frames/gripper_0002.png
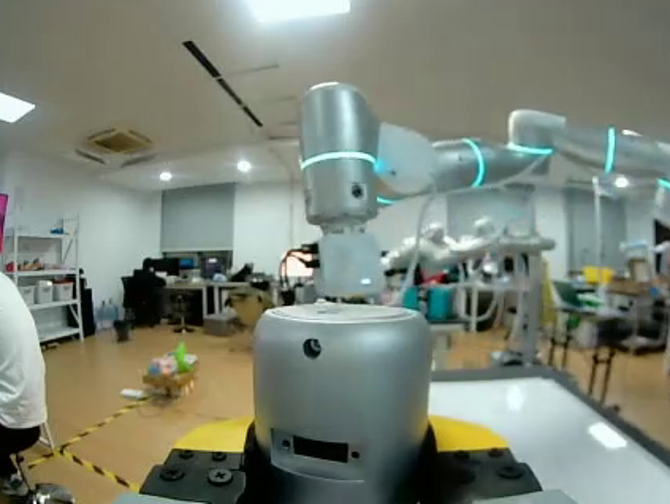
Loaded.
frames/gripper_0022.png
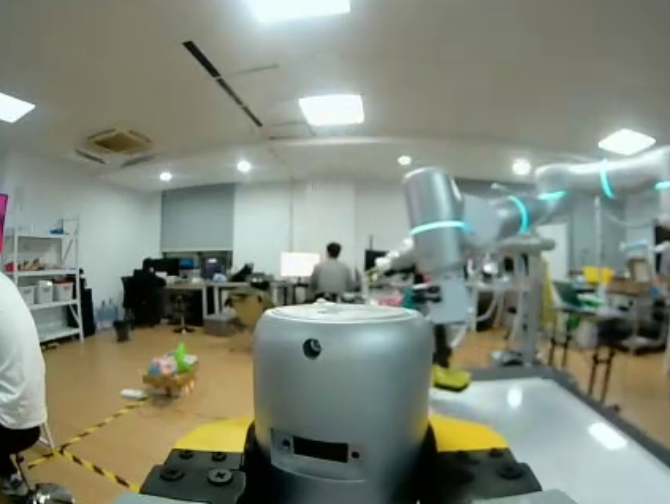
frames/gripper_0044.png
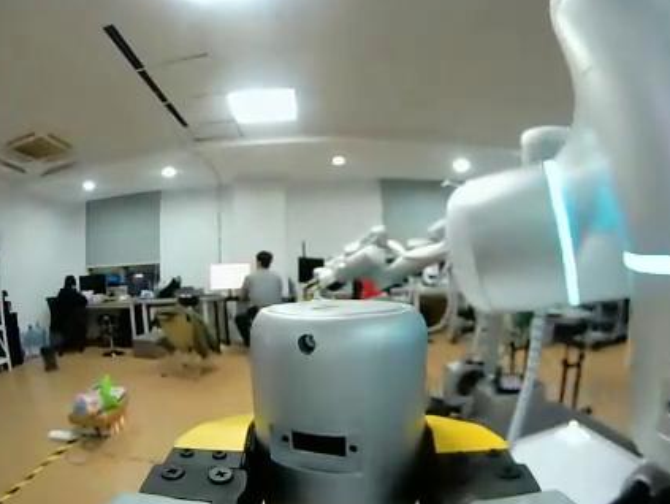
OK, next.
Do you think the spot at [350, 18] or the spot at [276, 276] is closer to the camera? Should be the spot at [350, 18].
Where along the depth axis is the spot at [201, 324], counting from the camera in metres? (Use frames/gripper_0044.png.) I'd say 3.16 m.
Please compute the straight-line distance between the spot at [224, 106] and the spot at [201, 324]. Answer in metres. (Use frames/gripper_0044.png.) About 2.14 m.
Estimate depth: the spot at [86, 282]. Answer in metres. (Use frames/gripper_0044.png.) 4.25 m from the camera.
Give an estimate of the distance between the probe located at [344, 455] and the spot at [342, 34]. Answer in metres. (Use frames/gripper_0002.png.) I get 2.52 m.
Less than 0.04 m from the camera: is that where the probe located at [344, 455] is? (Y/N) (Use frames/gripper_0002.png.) N
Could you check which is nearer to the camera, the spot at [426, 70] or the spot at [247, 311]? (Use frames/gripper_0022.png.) The spot at [426, 70] is nearer.
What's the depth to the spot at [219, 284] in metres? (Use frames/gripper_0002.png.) That's 4.87 m.
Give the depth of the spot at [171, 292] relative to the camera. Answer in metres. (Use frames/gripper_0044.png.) Its depth is about 4.40 m.
